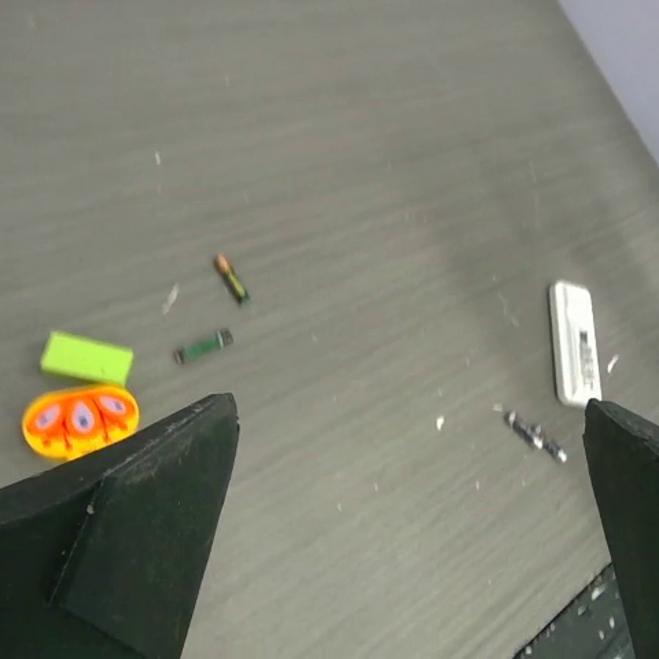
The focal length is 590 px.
forward end effector travel left to the green block - 15.3 centimetres
tool tip to the orange toy along axis - 11.2 centimetres
the orange toy sideways distance from gripper - left by 20.8 centimetres
sideways offset of the green block from fingertips - left by 21.7 centimetres
